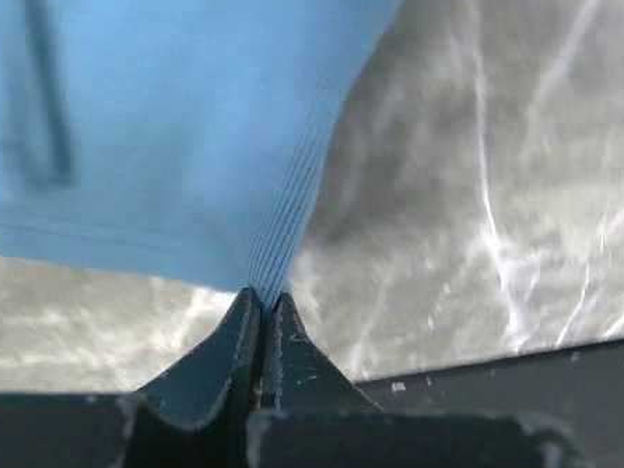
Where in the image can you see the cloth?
column 126, row 67
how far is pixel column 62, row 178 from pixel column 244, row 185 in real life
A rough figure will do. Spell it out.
Fifty-six millimetres
